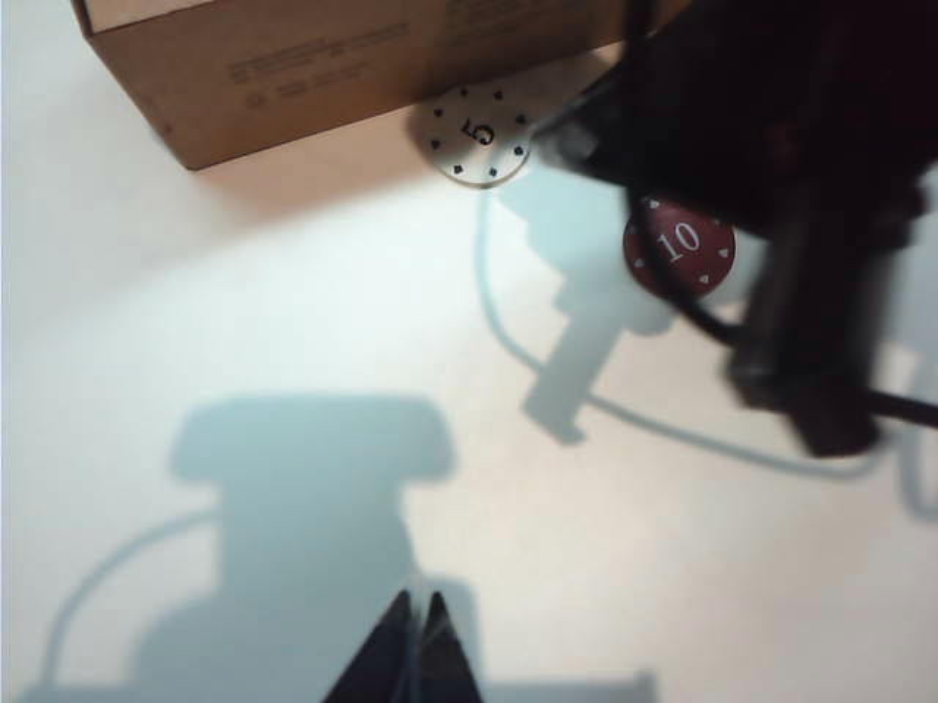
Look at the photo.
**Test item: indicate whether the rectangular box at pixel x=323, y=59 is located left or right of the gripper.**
Left, that's it.

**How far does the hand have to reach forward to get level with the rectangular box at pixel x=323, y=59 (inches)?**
6.4 in.

